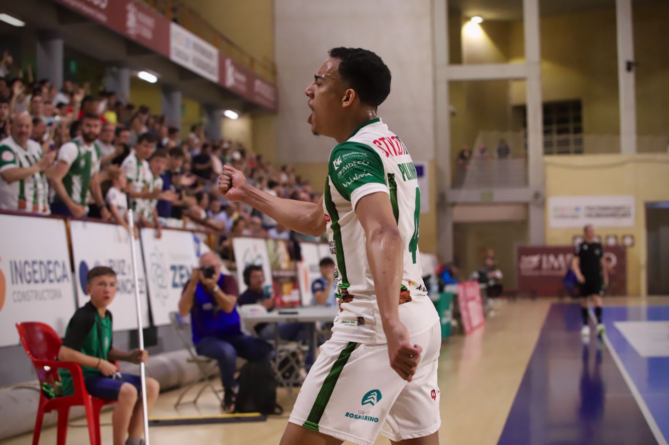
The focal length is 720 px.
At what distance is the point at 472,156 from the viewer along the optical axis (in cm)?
2856

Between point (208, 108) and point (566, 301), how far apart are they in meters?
14.2

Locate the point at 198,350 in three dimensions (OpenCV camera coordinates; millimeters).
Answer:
(-1425, 1348, 7551)

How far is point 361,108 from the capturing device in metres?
2.50

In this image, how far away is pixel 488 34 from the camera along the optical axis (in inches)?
1330

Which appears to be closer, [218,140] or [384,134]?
[384,134]

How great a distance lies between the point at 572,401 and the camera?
7398 mm

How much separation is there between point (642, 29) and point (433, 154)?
500 inches

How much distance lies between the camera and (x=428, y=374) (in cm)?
247

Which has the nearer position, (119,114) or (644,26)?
(119,114)

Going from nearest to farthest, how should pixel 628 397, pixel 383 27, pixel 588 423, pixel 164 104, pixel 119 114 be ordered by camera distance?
pixel 588 423 → pixel 628 397 → pixel 119 114 → pixel 164 104 → pixel 383 27

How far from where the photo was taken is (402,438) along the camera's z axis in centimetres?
247

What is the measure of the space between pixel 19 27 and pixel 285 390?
40.8 feet

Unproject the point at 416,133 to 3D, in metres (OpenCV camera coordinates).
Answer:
(3.17, -3.44, 27.91)

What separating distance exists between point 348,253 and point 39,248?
17.5 ft

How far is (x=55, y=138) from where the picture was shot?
9867mm

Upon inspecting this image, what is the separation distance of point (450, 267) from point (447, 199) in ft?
25.1

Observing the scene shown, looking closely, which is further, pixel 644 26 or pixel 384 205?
pixel 644 26

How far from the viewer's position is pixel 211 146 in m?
17.5

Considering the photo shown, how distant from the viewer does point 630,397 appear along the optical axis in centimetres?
760

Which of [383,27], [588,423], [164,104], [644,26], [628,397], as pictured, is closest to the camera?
[588,423]

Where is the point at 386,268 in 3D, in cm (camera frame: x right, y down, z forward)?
(15, 14, 210)

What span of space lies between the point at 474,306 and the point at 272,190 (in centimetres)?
557
